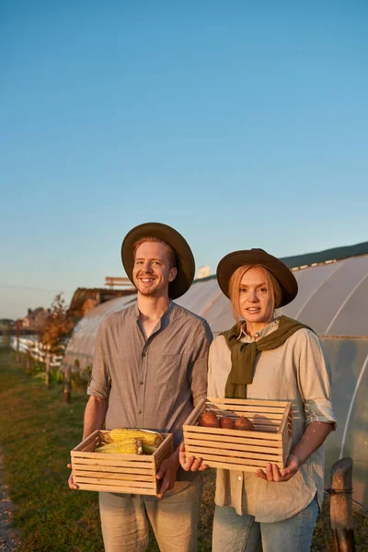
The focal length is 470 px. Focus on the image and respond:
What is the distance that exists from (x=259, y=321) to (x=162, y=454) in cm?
78

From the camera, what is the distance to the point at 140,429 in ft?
8.11

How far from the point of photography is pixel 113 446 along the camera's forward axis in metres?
2.17

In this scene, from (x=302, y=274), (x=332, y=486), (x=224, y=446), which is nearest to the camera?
(x=224, y=446)

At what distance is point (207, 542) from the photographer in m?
4.50

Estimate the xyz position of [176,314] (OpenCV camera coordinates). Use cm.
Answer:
(-4, 22, 262)

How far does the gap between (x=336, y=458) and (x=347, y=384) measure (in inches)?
34.8

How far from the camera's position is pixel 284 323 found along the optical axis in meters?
2.23

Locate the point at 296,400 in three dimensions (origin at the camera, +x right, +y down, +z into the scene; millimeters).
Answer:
(528, 584, 2180)

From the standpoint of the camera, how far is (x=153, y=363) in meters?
2.52

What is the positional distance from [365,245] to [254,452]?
691cm

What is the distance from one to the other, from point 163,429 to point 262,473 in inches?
27.6

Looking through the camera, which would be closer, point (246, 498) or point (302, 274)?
point (246, 498)

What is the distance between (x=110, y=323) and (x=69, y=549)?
9.88 feet

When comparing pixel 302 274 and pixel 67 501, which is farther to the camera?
pixel 302 274

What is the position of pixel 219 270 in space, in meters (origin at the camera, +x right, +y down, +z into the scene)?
(0.19, -0.03, 2.51)

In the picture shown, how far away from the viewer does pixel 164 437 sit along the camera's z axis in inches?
92.2

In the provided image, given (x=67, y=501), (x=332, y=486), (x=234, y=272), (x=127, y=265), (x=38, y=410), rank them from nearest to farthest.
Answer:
(x=234, y=272), (x=127, y=265), (x=332, y=486), (x=67, y=501), (x=38, y=410)

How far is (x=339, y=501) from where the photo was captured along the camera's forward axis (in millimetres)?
3438

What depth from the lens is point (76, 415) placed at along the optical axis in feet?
34.4

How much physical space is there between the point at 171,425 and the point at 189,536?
1.88ft

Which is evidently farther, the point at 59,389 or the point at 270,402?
the point at 59,389

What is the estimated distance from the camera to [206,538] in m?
4.59
